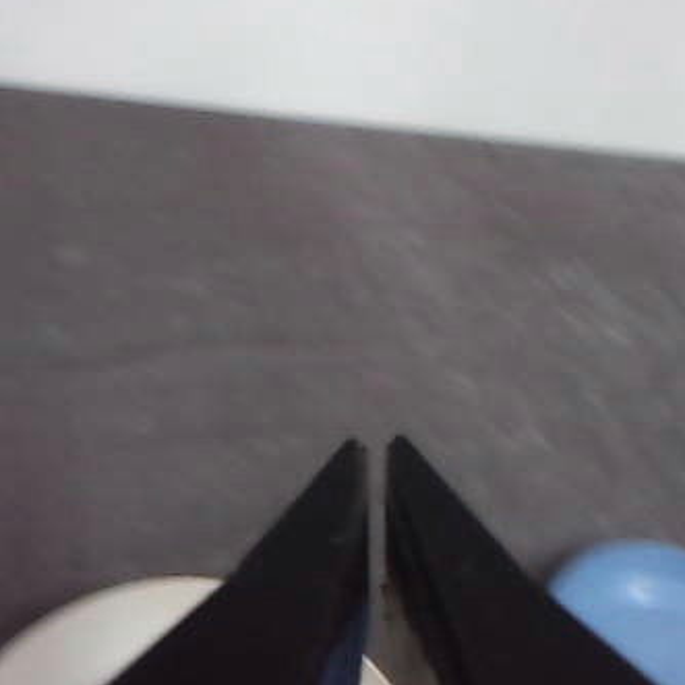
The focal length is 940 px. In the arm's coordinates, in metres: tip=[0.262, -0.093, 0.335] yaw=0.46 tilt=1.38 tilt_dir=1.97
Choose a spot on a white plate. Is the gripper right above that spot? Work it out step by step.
White plate: pixel (96, 654)
Spot straight below the gripper: below the picture
Offset right in the picture ≈ -0.034 m
Offset up in the picture ≈ 0.160 m
Picture right, in the arm's axes = (cos(yaw), sin(yaw)) = (cos(0.46), sin(0.46)) = (0.896, 0.444)
Picture up, in the arm's axes = (-sin(yaw), cos(yaw)) = (-0.444, 0.896)
Move = offset right · picture right + offset up · picture up = -0.034 · (0.896, 0.444) + 0.160 · (-0.444, 0.896) = (-0.102, 0.128) m
Target = tip + move = (0.262, -0.093) + (-0.102, 0.128) = (0.160, 0.035) m
Distance to move = √((-0.102)² + 0.128²) = 0.164 m
Lined up (within 0.02 m)? 0.164 ≥ 0.02, so no
